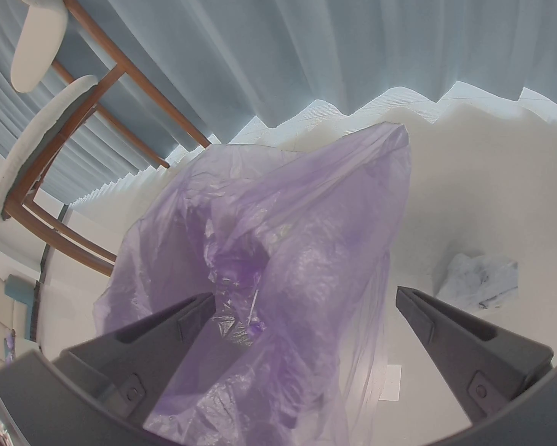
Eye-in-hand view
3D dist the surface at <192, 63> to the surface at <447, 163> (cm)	65.3
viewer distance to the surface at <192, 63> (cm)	39.9
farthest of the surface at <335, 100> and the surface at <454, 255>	surface at <335, 100>
